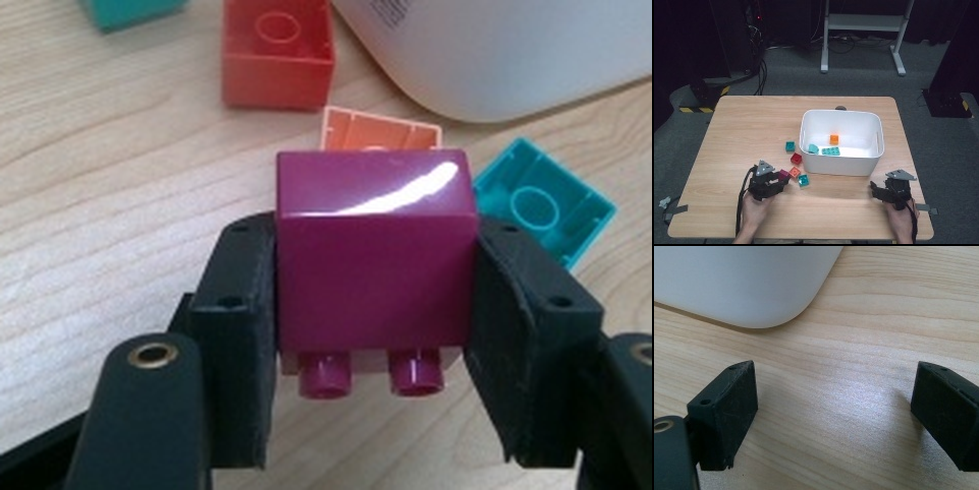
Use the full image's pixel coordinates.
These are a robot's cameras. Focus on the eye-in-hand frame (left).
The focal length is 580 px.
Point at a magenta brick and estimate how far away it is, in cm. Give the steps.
Position in the image: (374, 261)
Opposite edges: (377, 152), (377, 355)
Span in the image = 355 − 152 = 203 px
Physical span ≈ 3.4 cm
Depth = focal length × physical span / span in the image = 580 × 3.4 / 203 = 9.7 cm
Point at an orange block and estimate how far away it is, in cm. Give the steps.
Position in the image: (381, 131)
Opposite edges: (323, 129), (439, 129)
Span in the image = 439 − 323 = 116 px
Physical span ≈ 3.1 cm
Depth = focal length × physical span / span in the image = 580 × 3.1 / 116 = 15.5 cm
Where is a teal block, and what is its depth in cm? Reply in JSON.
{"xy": [547, 198], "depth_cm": 15.0}
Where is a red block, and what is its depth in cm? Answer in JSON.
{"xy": [280, 43], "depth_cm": 16.6}
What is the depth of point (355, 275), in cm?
9.2
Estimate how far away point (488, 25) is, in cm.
14.3
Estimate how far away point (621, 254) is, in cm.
17.1
